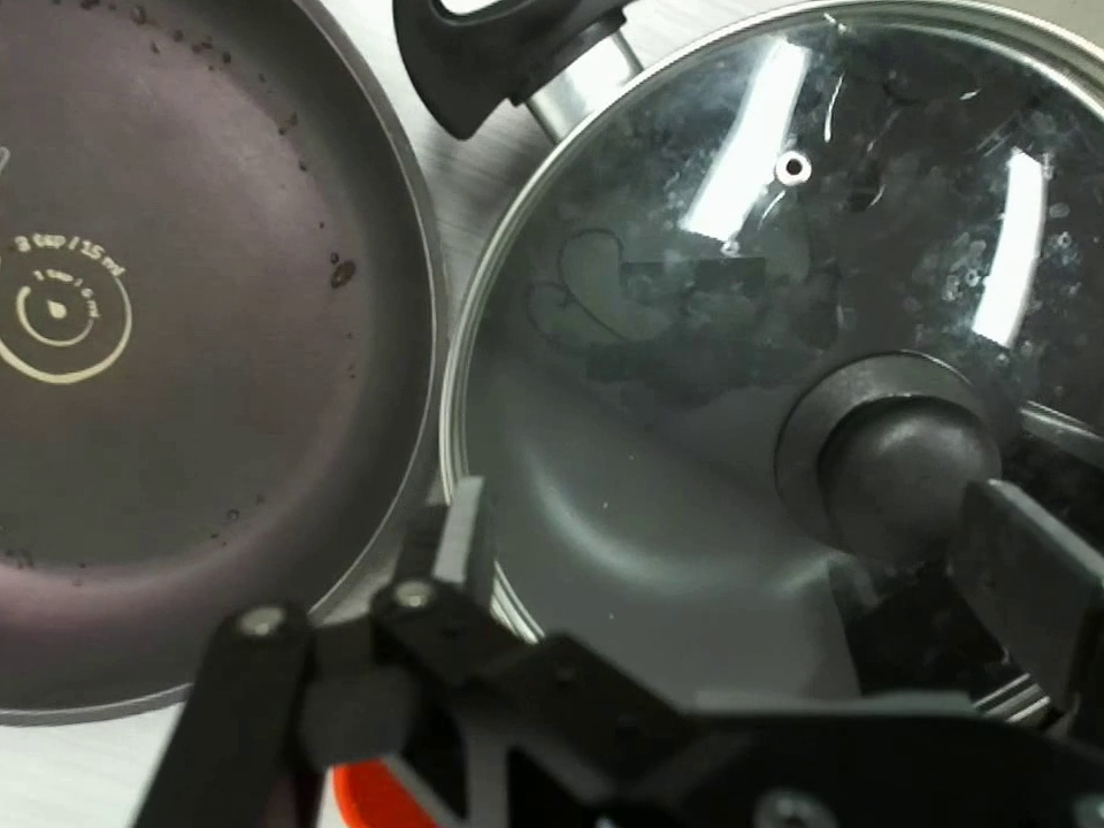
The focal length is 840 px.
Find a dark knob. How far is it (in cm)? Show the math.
Pixel: (912, 446)
Endpoints: (844, 548), (955, 402)
Size in the image = √((955 − 844)² + (548 − 402)²) = 183 px
Real size ≈ 4.7 cm
Depth = focal length × real size / size in the image = 840 × 4.7 / 183 = 21.6 cm
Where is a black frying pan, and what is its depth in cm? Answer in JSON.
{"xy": [135, 274], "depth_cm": 34.3}
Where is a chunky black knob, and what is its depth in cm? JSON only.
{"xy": [483, 55], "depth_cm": 23.3}
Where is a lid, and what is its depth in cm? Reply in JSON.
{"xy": [861, 289], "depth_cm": 23.8}
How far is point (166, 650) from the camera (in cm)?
34.4
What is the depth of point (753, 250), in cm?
24.1
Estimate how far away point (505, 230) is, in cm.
24.2
